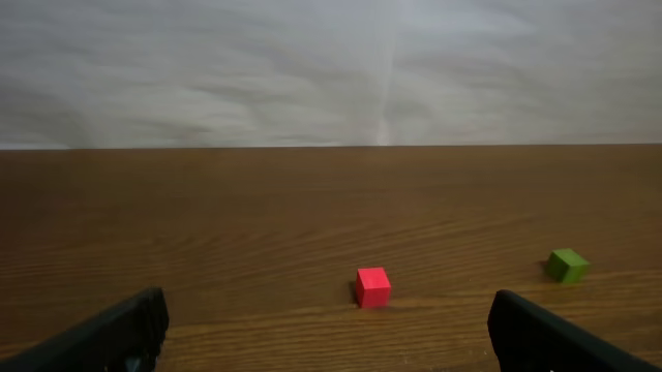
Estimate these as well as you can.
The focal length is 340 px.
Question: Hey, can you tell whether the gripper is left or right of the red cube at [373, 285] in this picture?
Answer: Left

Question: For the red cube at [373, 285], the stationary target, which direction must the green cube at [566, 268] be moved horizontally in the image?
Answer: Left

